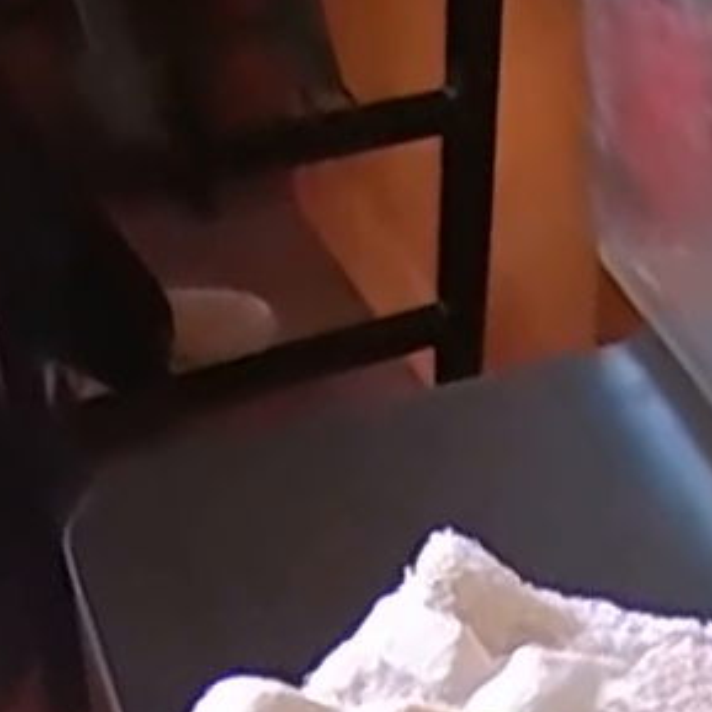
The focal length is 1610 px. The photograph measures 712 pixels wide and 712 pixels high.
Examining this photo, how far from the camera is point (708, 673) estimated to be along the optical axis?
14.42 inches

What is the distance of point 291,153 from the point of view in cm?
115.5

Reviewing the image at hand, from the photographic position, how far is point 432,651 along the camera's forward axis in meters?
0.365

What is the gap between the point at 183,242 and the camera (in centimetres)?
176.3

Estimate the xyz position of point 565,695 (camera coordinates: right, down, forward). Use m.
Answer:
(0.045, 0.073, 0.352)

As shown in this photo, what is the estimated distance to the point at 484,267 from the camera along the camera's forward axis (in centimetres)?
121.1

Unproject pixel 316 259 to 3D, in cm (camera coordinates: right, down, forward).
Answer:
(-4.4, -10.8, 181.0)

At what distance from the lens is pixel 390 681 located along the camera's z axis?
36.4cm

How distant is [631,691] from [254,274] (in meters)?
1.459

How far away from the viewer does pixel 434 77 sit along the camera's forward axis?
1181mm

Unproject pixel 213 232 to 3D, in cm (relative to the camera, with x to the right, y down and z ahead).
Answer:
(-15.7, -13.6, 177.3)

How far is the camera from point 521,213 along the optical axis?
120.3cm

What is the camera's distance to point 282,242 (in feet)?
5.923
